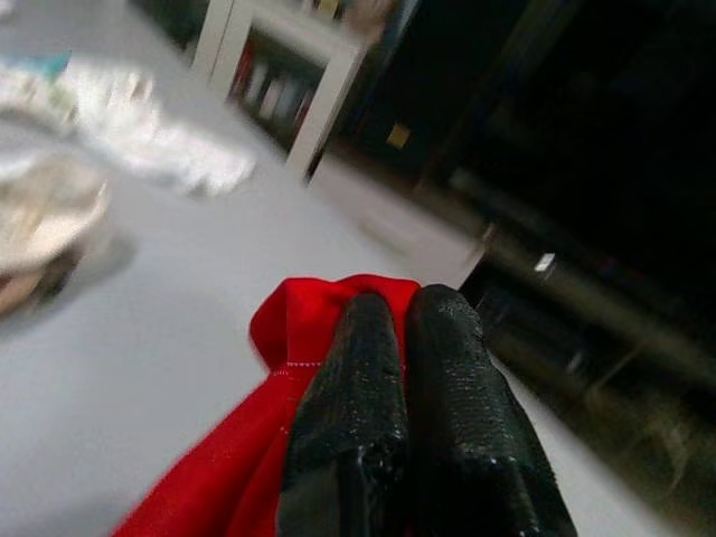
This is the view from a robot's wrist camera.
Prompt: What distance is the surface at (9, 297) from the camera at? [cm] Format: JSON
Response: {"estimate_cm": 29.2}

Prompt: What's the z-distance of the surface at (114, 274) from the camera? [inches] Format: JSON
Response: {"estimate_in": 15.3}

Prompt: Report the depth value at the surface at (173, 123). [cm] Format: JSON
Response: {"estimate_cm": 69.4}

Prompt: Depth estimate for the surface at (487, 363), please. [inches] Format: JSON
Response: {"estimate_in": 2.7}

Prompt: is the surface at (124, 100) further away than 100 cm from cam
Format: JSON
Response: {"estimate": false}

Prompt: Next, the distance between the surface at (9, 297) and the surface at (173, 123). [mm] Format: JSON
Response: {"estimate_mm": 473}

